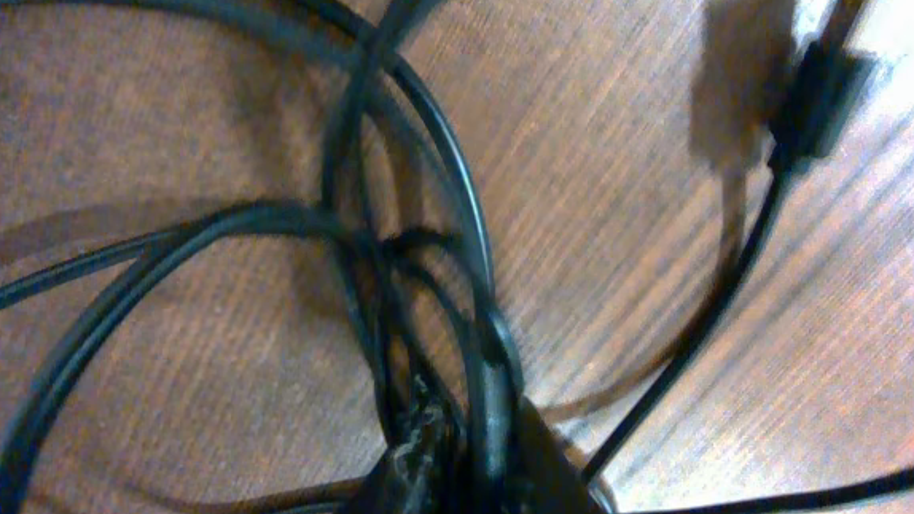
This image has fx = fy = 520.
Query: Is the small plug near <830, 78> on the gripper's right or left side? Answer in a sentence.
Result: To line up with the small plug near <830, 78>, the gripper must shift right.
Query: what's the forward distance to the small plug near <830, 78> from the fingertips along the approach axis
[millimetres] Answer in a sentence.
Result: The remaining forward travel before the fingers are even with the small plug near <830, 78> is 17 millimetres.
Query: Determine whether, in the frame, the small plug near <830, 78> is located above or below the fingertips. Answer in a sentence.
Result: In the frame, the small plug near <830, 78> is above the fingertips.
